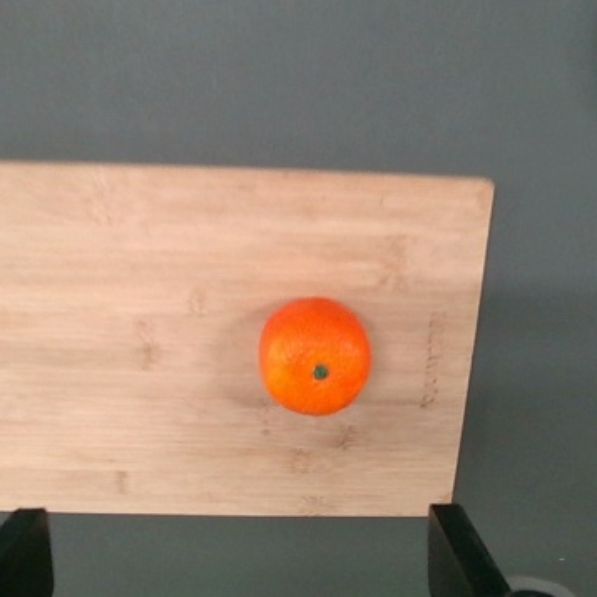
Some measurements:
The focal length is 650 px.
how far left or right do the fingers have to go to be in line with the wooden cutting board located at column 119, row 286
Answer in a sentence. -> The horizontal offset in the image from the tool tip to the wooden cutting board located at column 119, row 286 is 93 mm to the left.
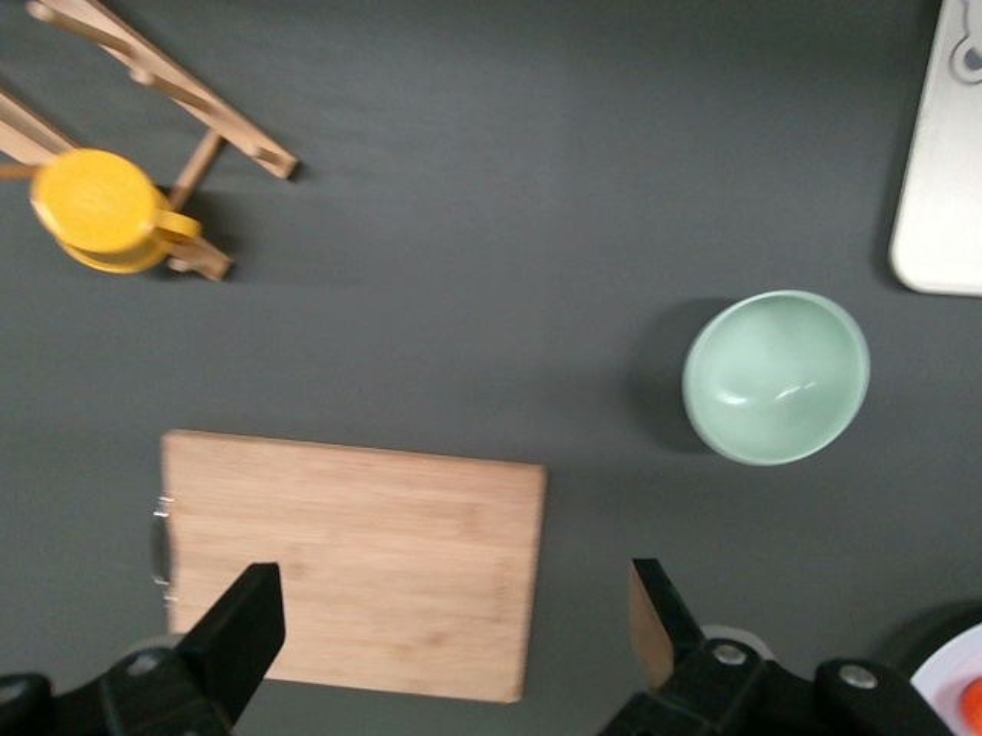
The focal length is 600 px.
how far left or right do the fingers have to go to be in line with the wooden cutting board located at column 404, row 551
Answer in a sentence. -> The horizontal offset in the image from the tool tip to the wooden cutting board located at column 404, row 551 is 72 mm to the left.
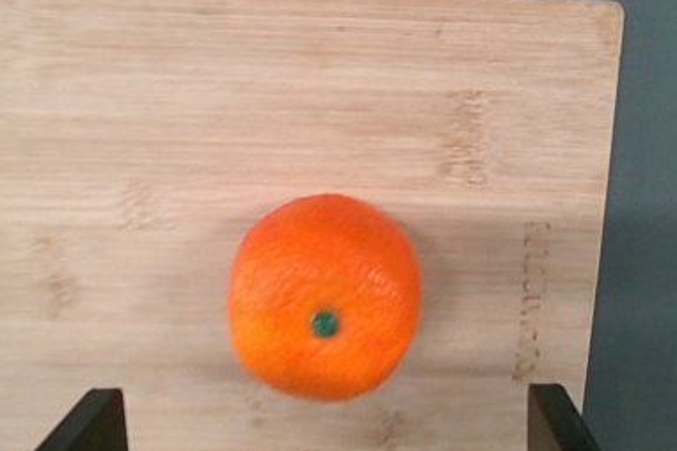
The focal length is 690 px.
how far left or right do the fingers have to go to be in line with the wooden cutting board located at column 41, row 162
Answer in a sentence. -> The horizontal offset in the image from the tool tip to the wooden cutting board located at column 41, row 162 is 114 mm to the left.
